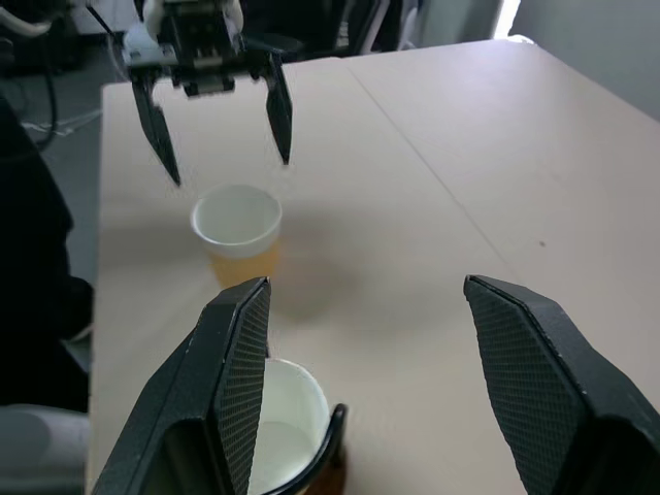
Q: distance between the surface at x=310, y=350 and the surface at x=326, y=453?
13.8 cm
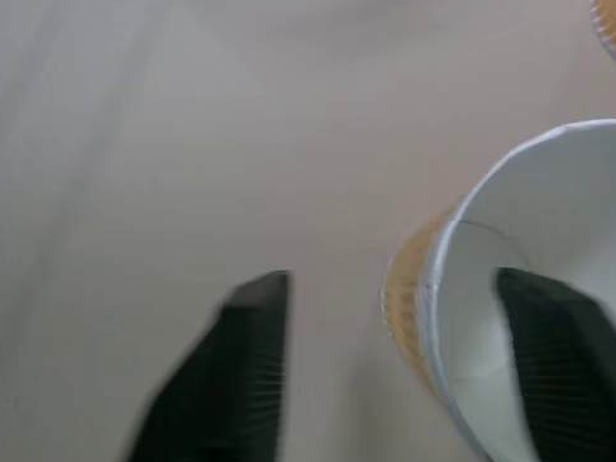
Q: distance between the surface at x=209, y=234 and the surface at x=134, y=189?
2.9 cm
